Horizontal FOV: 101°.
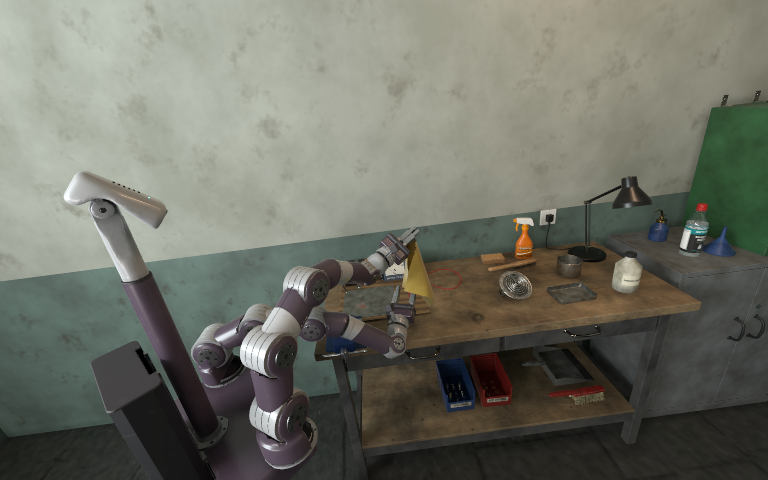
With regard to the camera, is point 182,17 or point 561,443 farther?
point 561,443

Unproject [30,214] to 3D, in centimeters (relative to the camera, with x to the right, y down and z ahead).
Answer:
(-173.4, -12.5, 155.4)

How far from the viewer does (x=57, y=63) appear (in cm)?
132.5

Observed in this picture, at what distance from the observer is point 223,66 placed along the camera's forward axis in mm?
1364

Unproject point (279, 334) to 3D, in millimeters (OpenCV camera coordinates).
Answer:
(-218, 197, 660)

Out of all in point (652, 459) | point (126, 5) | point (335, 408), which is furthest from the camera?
point (335, 408)

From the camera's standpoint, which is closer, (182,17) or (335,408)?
(182,17)

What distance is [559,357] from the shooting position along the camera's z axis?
1.849 metres

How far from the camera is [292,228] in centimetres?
165.8

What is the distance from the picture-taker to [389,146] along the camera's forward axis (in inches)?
60.22

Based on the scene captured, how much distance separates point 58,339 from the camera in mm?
1831

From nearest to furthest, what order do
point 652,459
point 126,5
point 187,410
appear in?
point 187,410, point 126,5, point 652,459

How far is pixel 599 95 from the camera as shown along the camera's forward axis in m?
1.497

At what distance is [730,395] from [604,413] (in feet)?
2.613

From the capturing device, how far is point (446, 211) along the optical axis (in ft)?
5.485

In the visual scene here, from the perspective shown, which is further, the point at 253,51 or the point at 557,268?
the point at 557,268

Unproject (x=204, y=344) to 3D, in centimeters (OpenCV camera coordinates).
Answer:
(-51.9, 30.2, 91.6)

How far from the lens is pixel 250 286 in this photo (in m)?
1.773

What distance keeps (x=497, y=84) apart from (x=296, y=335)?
4.559ft

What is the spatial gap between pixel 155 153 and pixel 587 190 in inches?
84.89

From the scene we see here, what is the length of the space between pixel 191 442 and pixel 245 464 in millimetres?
132

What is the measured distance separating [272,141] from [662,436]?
244.2 cm

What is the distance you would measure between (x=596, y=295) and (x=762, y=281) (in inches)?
32.21
